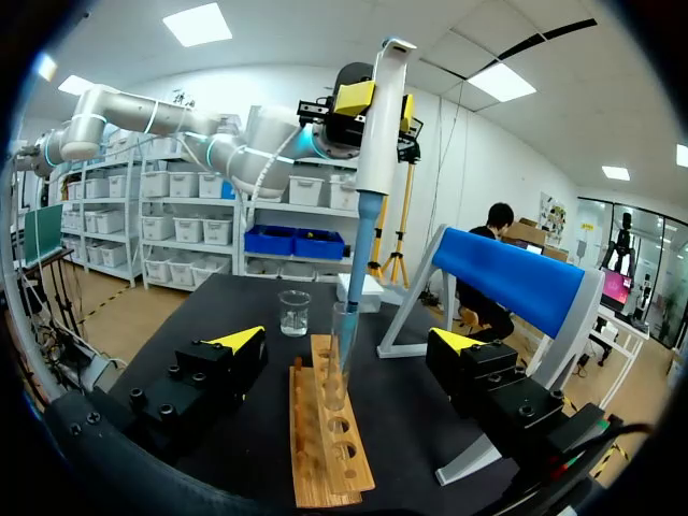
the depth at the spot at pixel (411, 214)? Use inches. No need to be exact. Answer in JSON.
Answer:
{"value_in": 99}
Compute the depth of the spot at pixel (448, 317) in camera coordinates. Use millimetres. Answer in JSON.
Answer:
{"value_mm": 415}
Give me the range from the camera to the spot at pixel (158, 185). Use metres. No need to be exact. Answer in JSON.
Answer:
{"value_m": 1.46}
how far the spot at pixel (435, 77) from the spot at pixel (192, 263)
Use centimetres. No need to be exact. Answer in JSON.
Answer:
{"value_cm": 318}
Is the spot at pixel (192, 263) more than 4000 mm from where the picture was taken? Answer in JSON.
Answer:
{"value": false}
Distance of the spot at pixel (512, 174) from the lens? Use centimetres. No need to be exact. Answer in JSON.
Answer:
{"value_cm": 269}
